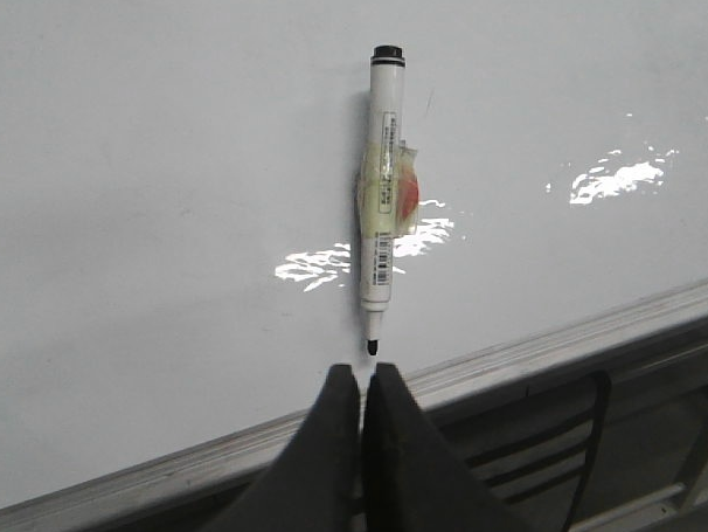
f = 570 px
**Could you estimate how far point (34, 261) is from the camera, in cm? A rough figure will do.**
Its depth is about 25 cm.

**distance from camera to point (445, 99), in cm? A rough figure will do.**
I'd estimate 28 cm.

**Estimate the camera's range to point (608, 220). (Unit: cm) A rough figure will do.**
Roughly 30 cm.

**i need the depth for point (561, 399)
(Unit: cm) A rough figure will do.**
It's roughly 40 cm from the lens.

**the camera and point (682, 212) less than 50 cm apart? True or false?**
True.

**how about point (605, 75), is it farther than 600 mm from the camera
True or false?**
False.

